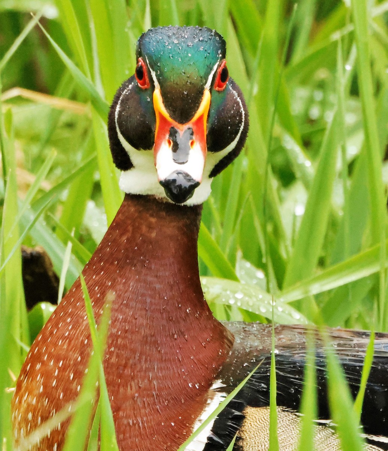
In this image, the depth of the blade of grass @ x=316, y=212 is roughly 0.414 meters.
